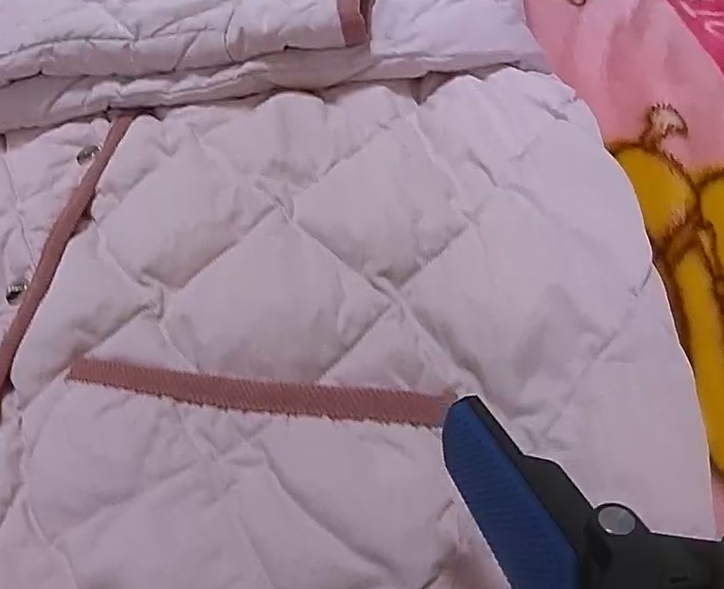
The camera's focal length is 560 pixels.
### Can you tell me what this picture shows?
A pale quilted jacket with dusty pink trim lies on a colorful pink and yellow patterned fabric, with a blue and black gripper finger reaching in at the lower right.

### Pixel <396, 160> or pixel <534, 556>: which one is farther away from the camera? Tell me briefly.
Pixel <396, 160>, it's more distant.

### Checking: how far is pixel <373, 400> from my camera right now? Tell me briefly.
Depth: 0.180 m.

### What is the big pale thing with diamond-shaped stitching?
a quilted jacket

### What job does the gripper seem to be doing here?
It seems to be handling or folding a piece of clothing laid out flat.

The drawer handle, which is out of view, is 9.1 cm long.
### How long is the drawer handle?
9.1 cm

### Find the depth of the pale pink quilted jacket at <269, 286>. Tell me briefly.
Maybe 0.211 m.

